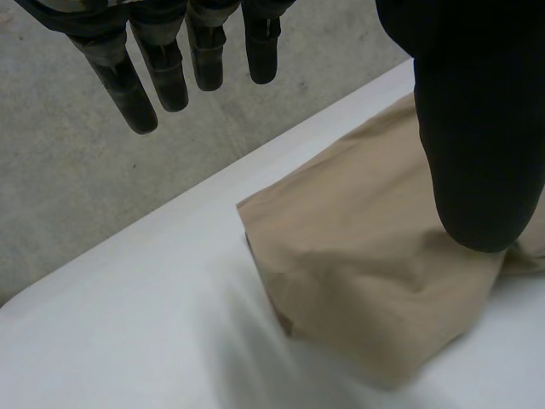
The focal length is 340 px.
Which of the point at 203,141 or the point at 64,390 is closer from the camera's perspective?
the point at 64,390

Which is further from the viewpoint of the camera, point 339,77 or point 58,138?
point 339,77

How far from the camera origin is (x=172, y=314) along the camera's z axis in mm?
391

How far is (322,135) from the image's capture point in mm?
685

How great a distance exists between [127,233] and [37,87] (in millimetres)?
306

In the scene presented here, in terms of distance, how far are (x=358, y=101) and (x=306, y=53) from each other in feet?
0.554

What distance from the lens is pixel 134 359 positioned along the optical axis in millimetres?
354

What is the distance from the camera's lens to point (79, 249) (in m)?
0.678

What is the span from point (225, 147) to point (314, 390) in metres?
0.599

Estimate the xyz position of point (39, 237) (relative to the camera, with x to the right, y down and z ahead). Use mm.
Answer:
(-456, 59, 647)

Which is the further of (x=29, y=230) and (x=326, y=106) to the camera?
(x=326, y=106)

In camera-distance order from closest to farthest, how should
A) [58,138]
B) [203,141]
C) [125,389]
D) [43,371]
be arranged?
1. [125,389]
2. [43,371]
3. [58,138]
4. [203,141]

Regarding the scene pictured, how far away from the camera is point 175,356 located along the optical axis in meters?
0.328

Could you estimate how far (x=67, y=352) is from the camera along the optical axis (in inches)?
16.39

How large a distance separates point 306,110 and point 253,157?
0.628 feet

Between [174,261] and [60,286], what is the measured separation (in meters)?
0.247

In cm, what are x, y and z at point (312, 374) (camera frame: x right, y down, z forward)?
(2.9, 12.4, 24.7)

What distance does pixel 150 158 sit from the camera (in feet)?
2.282

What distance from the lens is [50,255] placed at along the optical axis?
662 millimetres

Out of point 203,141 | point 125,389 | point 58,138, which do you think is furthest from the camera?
point 203,141

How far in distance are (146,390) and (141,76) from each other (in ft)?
1.866

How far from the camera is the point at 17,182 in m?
0.613

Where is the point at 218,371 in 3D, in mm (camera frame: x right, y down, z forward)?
(-48, 143, 288)
